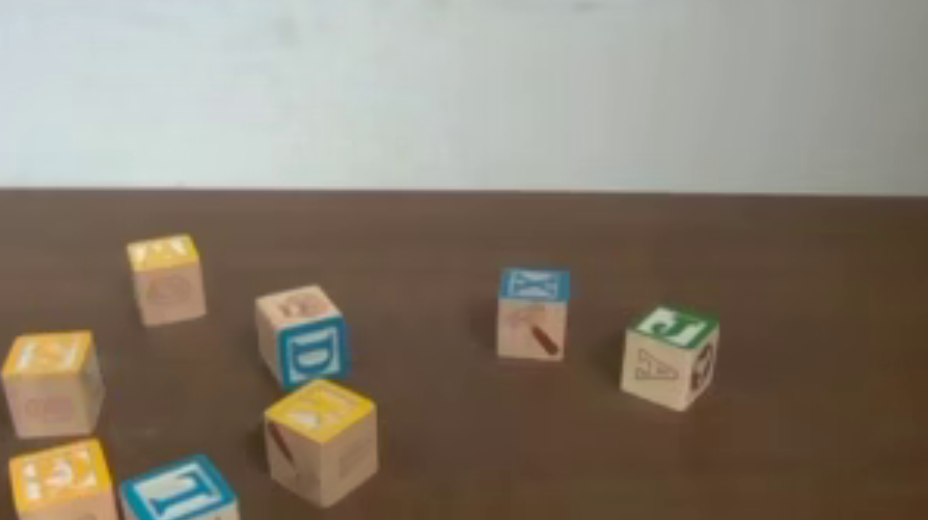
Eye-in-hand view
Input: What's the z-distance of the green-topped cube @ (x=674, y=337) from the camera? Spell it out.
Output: Seventeen inches
